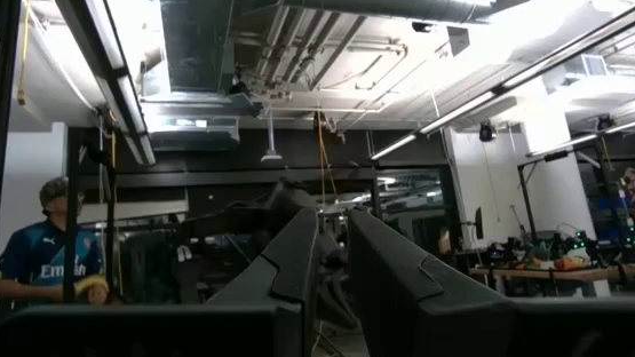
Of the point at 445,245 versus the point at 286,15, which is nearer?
the point at 286,15

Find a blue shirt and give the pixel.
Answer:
[49, 261]

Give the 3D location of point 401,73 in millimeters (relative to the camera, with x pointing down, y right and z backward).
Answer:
(-1115, 885, -3945)

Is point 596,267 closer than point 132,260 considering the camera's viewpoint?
Yes

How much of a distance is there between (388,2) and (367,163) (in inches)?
130.74

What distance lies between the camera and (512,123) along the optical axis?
16.863 feet

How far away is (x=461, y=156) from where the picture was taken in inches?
204.77

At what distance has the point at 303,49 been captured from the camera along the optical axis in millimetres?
3275

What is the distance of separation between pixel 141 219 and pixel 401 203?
345.2cm

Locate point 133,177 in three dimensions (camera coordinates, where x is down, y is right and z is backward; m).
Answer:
(-0.007, -2.306, -4.562)

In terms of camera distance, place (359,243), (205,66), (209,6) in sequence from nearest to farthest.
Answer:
(359,243) < (209,6) < (205,66)

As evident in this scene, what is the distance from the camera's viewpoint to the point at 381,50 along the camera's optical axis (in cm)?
351.1

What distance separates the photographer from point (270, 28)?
2.93 meters

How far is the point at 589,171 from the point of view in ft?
15.17

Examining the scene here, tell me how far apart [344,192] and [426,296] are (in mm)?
5189

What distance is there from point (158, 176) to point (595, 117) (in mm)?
5839

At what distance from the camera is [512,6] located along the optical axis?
239.1 cm

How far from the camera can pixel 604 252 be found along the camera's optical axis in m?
3.19
